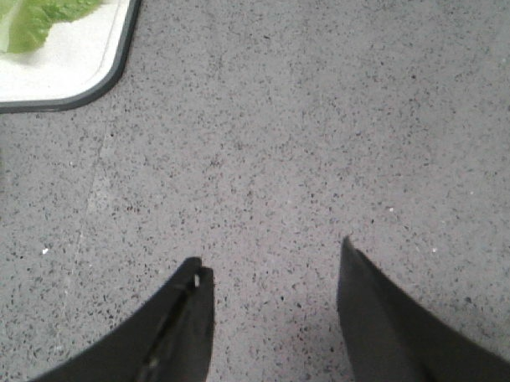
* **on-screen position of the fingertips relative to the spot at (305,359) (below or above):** Above.
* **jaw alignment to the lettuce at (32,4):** 8.2 inches to the left and 3.1 inches up.
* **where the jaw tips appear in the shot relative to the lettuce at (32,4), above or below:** Below.
